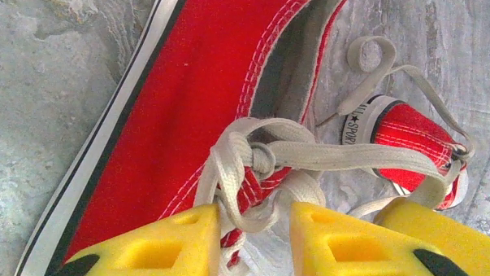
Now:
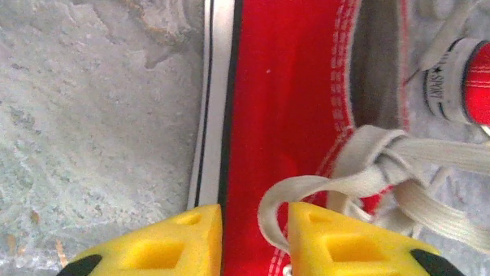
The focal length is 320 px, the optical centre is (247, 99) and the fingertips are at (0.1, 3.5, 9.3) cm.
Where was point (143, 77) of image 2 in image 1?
[29, 45]
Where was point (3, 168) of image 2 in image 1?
out of view
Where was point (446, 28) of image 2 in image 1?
[367, 81]
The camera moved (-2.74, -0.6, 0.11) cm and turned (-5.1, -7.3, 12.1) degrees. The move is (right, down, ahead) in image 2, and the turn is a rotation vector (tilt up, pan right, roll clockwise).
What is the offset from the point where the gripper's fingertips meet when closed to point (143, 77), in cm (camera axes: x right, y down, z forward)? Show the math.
Same point in image 1: (29, 45)
Lens distortion: small
With the camera's turn undone = (29, 45) rotated by (5.1, 7.3, -12.1) degrees = (73, 61)
Shift in x = 73 - 143 = -70 px
Pixels from centre = 73 - 247 = -174 px
Depth = (focal length × move right - pixels from centre × move ahead) / shift = (320 × (-2.74) - (-174) × 0.11) / (-70) = (-876.8 - (-19.14)) / (-70) = -857.66 / (-70) = 12.3 cm
Right of the camera = (x - centre x) × depth / focal length = (143 - 247) × 12.3 / 320 = -4.0 cm
Down from the camera = (y - centre y) × depth / focal length = (77 - 99) × 12.3 / 320 = -0.8 cm
From the fingertips = (right, down, depth) - fingertips = (-4.0, -0.8, 12.3) - (0.1, 3.5, 9.3) = (-4.1, -4.3, 3.0) cm
Between the fingers? no
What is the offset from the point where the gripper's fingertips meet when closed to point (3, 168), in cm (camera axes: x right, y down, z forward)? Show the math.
Same point in image 1: out of view, so can't triangulate
Estimated depth ≈ 9.7 cm
Right of the camera = (x - centre x) × depth / focal length = (3 - 247) × 9.7 / 320 = -7.4 cm
Down from the camera = (y - centre y) × depth / focal length = (168 - 99) × 9.7 / 320 = 2.1 cm
From the fingertips = (right, down, depth) - fingertips = (-7.4, 2.1, 9.7) - (0.1, 3.5, 9.3) = (-7.5, -1.4, 0.4) cm
Between the fingers? no
